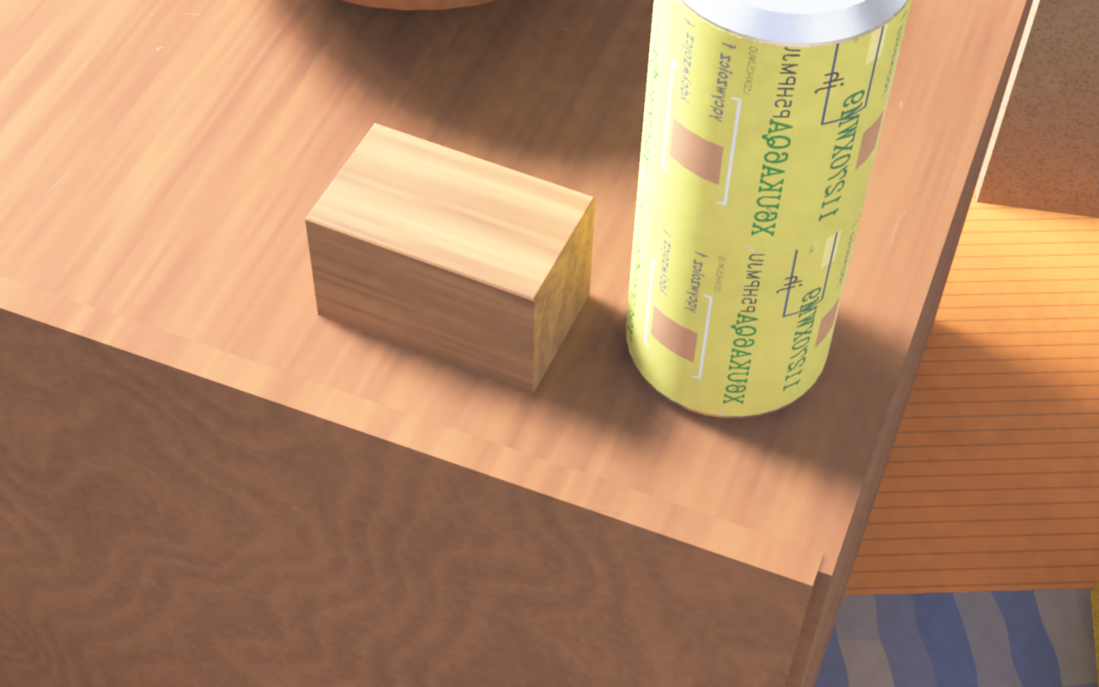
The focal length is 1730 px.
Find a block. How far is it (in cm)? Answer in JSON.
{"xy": [452, 256], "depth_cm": 42.4}
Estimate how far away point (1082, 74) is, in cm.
86.2
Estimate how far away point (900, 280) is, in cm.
47.4
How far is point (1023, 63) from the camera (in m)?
0.863
